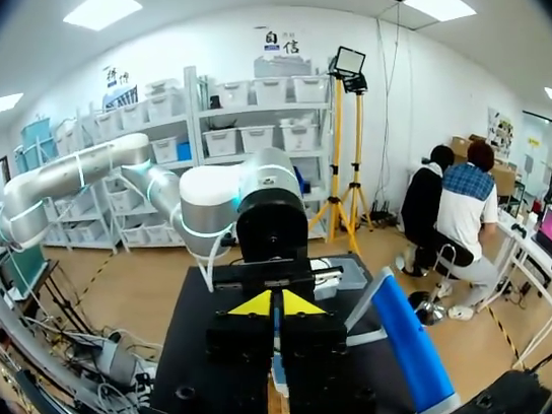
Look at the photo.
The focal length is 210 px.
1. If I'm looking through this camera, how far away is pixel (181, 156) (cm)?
180.1 cm
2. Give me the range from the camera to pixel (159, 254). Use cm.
210.4 cm
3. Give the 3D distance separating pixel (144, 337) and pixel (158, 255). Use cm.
107.3 cm
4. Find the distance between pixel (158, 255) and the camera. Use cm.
208.1 cm
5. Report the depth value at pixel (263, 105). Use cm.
163.4 cm
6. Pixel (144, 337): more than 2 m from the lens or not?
No
